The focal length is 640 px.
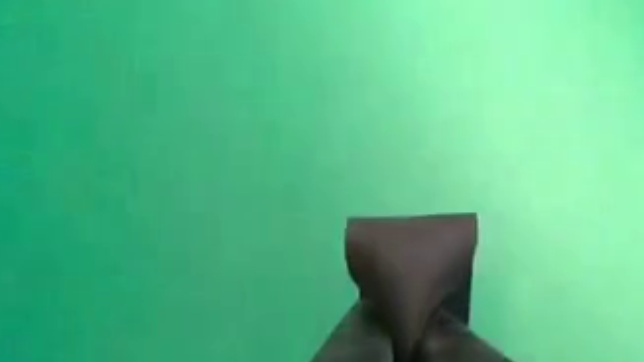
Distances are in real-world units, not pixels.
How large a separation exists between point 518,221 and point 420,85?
0.047 m

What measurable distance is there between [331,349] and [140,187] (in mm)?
129

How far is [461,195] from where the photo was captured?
0.174 meters

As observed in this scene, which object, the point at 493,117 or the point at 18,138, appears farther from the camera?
the point at 18,138

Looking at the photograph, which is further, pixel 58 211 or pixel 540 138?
pixel 58 211

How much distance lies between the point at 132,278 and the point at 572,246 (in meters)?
0.125

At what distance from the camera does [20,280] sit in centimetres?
19.8

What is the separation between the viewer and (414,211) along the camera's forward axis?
0.578ft

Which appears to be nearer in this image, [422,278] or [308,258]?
[422,278]

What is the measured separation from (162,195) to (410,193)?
0.074m

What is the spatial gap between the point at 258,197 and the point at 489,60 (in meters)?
0.076

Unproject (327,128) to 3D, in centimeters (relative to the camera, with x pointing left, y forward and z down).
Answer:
(-0.2, 18.6, -1.5)

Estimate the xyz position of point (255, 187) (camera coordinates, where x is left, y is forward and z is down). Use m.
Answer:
(0.019, 0.187, 0.002)

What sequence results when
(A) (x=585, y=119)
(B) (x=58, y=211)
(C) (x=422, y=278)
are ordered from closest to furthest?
(C) (x=422, y=278)
(A) (x=585, y=119)
(B) (x=58, y=211)

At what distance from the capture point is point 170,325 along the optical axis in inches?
7.29

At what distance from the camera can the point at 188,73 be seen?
19.8cm

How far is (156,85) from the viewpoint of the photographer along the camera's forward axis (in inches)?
7.87

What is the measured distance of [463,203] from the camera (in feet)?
0.570

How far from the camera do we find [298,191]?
185 millimetres

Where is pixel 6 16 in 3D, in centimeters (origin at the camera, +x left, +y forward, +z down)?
(10.3, 21.6, -5.3)

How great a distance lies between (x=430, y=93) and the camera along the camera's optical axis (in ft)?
0.596

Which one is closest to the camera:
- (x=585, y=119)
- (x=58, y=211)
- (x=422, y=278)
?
(x=422, y=278)

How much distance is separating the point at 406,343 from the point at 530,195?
0.328ft
